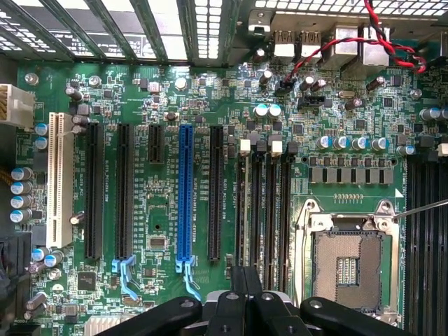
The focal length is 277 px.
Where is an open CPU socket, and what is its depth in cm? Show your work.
Location: (347, 262)
Opposite edges: (292, 261), (398, 262)
Apparent span = √((398 - 292)² + (262 - 261)²) = 106 px
Actual span ≈ 8.0 cm
Distance = focal length × actual span / apparent span = 277 × 8.0 / 106 = 20.9 cm
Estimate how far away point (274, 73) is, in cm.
19.6
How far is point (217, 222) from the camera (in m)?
0.19
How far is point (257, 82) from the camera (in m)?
0.20
